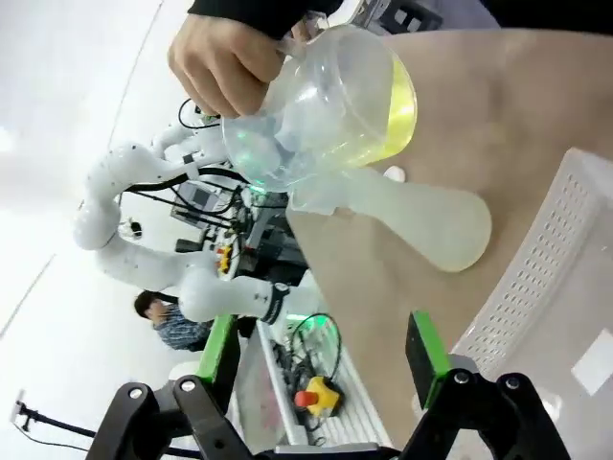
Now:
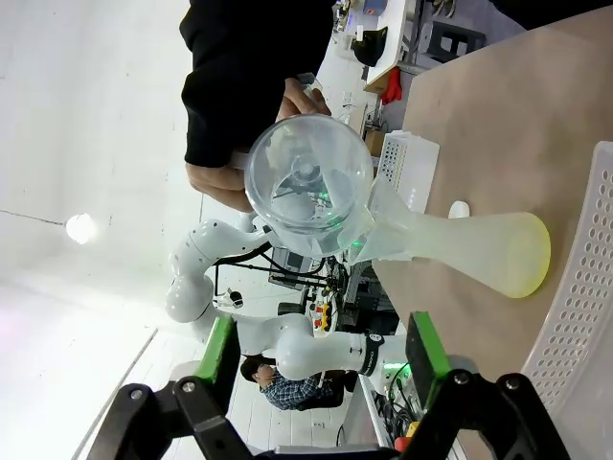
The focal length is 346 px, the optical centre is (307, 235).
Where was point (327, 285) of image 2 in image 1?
[230, 227]
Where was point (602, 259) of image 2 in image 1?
[550, 252]
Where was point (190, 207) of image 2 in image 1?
[101, 126]
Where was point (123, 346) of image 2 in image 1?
[19, 270]
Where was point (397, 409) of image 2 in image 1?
[297, 361]
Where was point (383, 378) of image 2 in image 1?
[285, 327]
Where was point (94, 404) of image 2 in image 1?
out of view
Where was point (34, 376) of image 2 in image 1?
out of view
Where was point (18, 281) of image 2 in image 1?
out of view
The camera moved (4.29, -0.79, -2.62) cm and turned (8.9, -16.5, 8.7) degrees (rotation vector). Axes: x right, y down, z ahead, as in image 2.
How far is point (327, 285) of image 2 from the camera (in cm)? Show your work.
In image 1: (230, 227)
Lens distortion: small
With the camera's turn undone = (230, 227) rotated by (-8.9, 16.5, -8.7) degrees = (334, 285)
Disparity in x = 334 - 327 = 7 px, too small to triangulate
Depth ≈ 241.9 cm
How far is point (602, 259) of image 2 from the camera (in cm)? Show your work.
In image 1: (550, 252)
Lens distortion: too large to triangulate
Depth ≈ 21.3 cm
